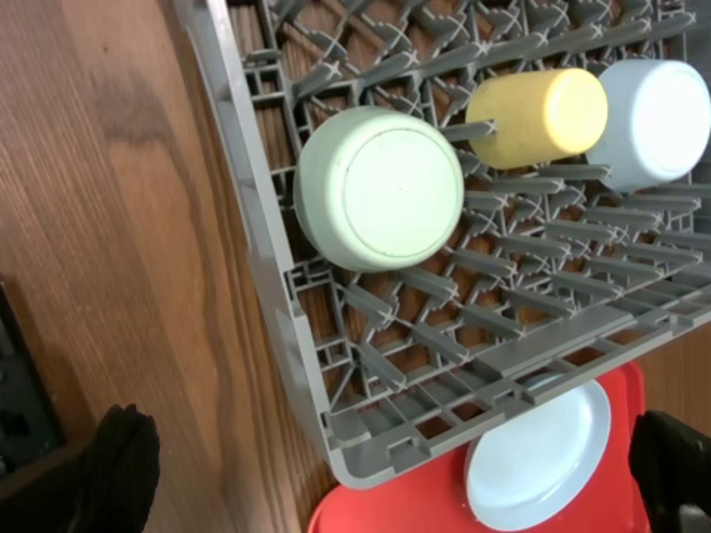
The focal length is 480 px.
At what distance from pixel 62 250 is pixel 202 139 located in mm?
117

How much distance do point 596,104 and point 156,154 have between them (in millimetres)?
306

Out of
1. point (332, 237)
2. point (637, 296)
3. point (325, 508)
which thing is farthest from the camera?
point (637, 296)

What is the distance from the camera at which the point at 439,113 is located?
1.297 feet

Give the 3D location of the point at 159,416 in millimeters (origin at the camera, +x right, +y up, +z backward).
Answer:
(-146, -113, -371)

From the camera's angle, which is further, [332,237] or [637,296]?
[637,296]

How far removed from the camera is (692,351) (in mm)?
578

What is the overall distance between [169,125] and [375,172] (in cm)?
15.2

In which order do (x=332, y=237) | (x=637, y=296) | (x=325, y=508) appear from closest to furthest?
(x=332, y=237), (x=325, y=508), (x=637, y=296)

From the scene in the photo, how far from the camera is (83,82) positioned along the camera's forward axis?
0.321 meters

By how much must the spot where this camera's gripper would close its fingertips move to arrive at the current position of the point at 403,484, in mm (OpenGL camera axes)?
(40, -175, -361)

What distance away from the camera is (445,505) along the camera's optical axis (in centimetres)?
47.7

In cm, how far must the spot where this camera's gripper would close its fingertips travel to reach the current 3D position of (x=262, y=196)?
20.1

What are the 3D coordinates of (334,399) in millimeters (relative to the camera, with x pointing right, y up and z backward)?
(-17, -111, -404)

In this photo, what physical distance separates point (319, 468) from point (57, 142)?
319 mm

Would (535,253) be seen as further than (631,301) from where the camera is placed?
No

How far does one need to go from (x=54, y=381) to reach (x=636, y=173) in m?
0.475

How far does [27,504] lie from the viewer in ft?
0.220

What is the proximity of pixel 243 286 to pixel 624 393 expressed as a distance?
455mm

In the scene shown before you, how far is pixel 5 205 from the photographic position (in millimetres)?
319

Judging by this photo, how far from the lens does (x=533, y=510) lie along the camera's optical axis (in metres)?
0.514

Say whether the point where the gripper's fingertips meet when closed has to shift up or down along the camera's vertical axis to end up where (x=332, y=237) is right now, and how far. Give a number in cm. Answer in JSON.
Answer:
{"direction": "up", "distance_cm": 5.2}

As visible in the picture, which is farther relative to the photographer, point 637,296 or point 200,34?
point 637,296

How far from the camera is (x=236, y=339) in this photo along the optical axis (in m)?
0.382

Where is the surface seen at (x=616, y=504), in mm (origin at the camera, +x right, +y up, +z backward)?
(326, -297, -569)

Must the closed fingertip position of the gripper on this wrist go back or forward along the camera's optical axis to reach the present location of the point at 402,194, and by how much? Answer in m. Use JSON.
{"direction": "forward", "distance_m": 0.211}

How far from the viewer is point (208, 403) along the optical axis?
15.03 inches
